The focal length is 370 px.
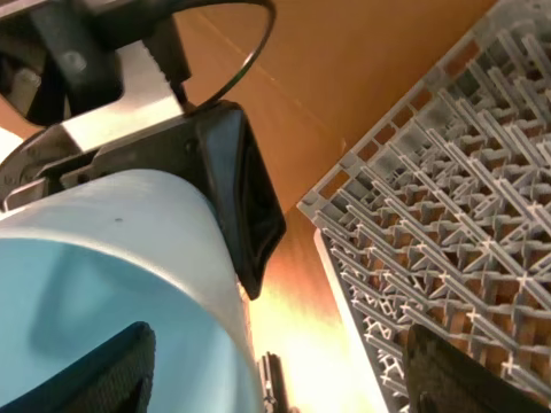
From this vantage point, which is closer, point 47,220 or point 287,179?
point 47,220

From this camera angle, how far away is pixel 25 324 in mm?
107

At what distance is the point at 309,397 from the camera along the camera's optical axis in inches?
21.80

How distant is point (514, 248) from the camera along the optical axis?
1.378ft

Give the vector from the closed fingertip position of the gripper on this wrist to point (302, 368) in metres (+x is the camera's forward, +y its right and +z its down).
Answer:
(0.502, 0.043, 0.226)

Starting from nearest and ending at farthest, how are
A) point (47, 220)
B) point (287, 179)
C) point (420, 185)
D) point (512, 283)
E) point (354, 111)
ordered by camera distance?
point (47, 220) → point (512, 283) → point (420, 185) → point (354, 111) → point (287, 179)

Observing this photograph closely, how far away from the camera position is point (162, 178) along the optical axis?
0.146 meters

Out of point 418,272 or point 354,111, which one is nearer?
point 418,272

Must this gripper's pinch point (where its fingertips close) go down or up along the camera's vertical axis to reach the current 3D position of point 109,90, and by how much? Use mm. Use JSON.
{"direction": "up", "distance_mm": 83}

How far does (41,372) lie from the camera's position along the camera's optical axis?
0.359 ft

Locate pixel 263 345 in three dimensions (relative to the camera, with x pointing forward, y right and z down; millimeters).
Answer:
(711, -23, 266)

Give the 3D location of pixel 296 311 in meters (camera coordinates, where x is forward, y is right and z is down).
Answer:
(0.690, 0.040, 0.194)

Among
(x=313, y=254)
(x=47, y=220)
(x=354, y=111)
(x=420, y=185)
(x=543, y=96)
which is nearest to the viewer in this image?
(x=47, y=220)

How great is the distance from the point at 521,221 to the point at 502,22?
322 millimetres

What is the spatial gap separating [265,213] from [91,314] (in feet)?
0.264

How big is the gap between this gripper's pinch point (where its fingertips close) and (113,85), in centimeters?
12.4

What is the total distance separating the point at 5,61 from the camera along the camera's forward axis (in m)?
0.136

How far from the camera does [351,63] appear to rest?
2.529 feet

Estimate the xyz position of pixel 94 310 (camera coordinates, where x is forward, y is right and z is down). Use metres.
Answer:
(0.123, -0.060, 0.034)

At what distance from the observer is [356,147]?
2.110 ft

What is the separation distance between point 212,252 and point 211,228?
1.8 centimetres

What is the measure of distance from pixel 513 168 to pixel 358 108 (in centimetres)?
40.7

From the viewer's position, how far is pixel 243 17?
2.250 feet

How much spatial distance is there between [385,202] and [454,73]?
0.232m

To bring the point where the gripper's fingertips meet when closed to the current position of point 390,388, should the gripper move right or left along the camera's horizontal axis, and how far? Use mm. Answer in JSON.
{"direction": "right", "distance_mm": 136}

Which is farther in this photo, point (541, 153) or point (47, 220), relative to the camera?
point (541, 153)

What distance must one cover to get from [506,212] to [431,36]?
0.469m
